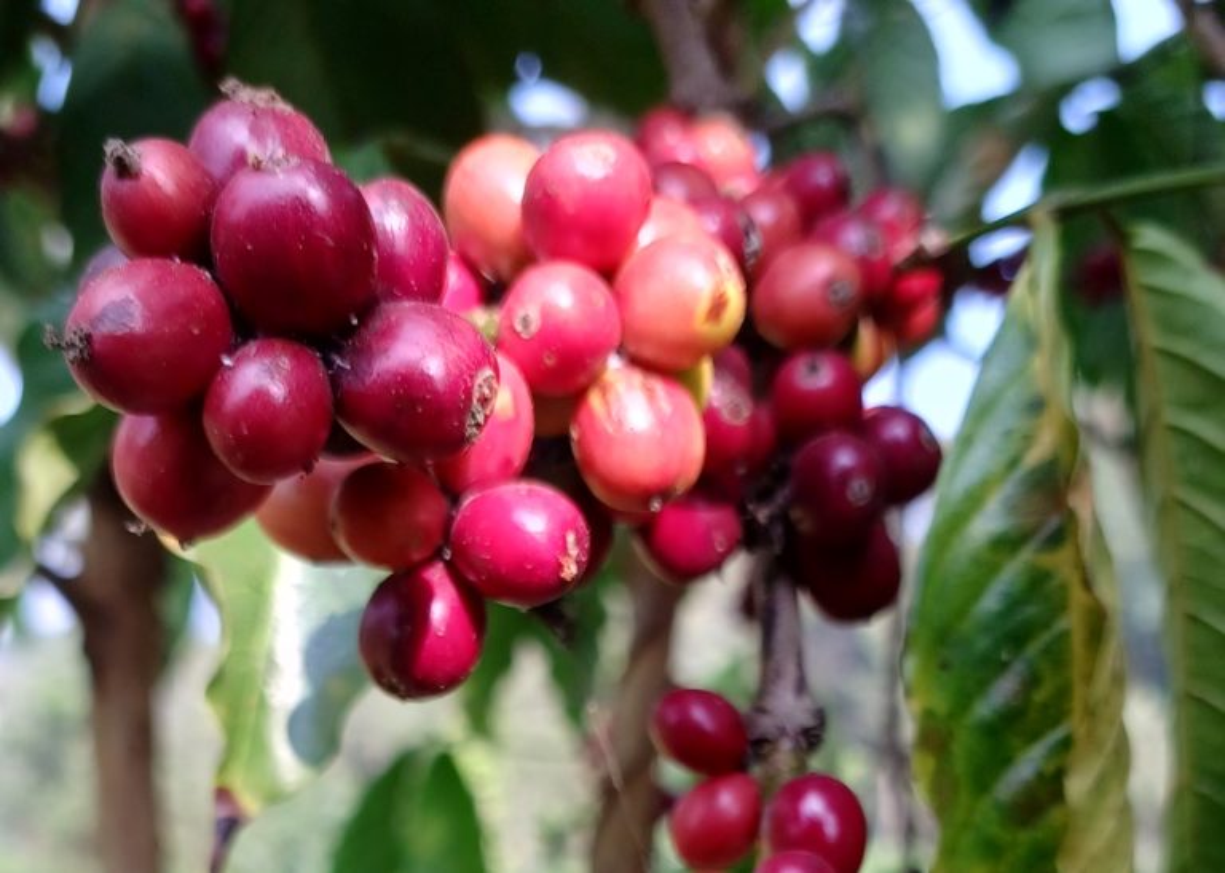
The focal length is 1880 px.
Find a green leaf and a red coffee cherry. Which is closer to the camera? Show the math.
Green leaf: pixel (279, 659), depth ≈ 24.4 cm
Red coffee cherry: pixel (147, 335), depth ≈ 16.0 cm
Comparison: 16.0 < 24.4
Closer: red coffee cherry
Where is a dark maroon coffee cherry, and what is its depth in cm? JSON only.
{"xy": [295, 248], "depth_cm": 16.0}
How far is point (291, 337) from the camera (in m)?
0.17
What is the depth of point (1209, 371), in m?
0.24
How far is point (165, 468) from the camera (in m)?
0.17
